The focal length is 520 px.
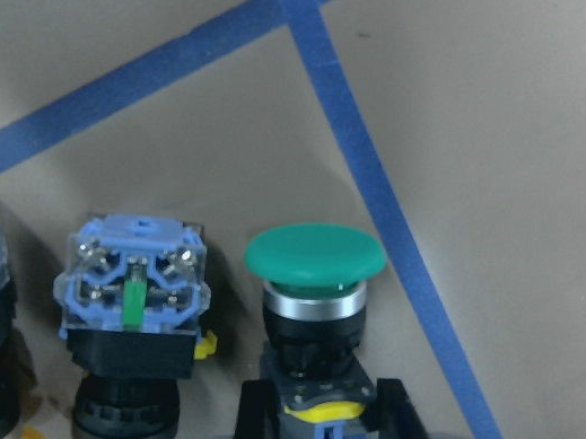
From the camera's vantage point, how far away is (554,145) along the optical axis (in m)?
0.174

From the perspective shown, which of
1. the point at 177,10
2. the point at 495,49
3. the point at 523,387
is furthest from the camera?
the point at 523,387

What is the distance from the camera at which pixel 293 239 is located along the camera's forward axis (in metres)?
0.145

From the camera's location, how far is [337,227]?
15.5 cm

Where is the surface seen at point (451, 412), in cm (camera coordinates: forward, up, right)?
(19.3, -7.1, 5.8)

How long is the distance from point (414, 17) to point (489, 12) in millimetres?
24

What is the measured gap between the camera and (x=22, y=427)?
0.144 metres

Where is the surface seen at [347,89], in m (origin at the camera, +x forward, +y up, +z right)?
(0.156, 0.038, 0.016)

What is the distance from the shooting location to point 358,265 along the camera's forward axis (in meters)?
0.134

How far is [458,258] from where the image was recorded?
0.583 ft

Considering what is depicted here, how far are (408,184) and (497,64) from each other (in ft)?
0.149

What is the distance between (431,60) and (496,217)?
2.24 inches

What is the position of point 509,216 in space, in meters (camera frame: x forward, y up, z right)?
(0.178, 0.001, 0.073)

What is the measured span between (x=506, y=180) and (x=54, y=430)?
0.550 ft

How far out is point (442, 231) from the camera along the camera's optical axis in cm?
17.4

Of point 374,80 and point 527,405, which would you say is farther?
point 527,405

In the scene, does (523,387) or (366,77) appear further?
(523,387)

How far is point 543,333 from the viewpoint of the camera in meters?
0.193

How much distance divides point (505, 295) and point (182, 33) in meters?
0.137

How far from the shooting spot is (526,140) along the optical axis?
6.76 inches

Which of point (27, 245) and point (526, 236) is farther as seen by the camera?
point (526, 236)

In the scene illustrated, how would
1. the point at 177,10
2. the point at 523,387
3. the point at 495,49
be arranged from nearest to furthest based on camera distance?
the point at 177,10, the point at 495,49, the point at 523,387

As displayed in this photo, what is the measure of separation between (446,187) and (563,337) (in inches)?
3.08
